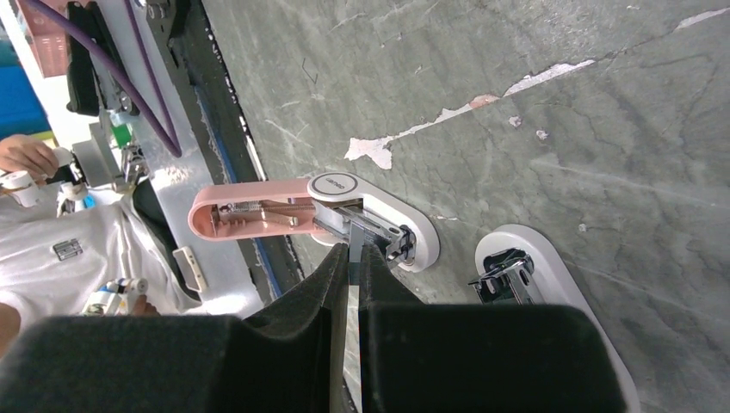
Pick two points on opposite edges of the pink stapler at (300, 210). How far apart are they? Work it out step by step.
Physical span ≈ 10.4 cm
Edges: (198, 194), (434, 231)
Apparent span = √((434 − 198)² + (231 − 194)²) = 239 px
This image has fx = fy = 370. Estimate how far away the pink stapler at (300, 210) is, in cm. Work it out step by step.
Distance from the camera = focal length × physical span ÷ apparent span = 370 × 10.4 ÷ 239 = 16.1 cm
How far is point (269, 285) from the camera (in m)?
0.334
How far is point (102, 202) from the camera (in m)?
1.074
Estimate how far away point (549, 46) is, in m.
0.096
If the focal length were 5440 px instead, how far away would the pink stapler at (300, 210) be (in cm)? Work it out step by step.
Distance from the camera = focal length × physical span ÷ apparent span = 5440 × 10.4 ÷ 239 = 236.7 cm
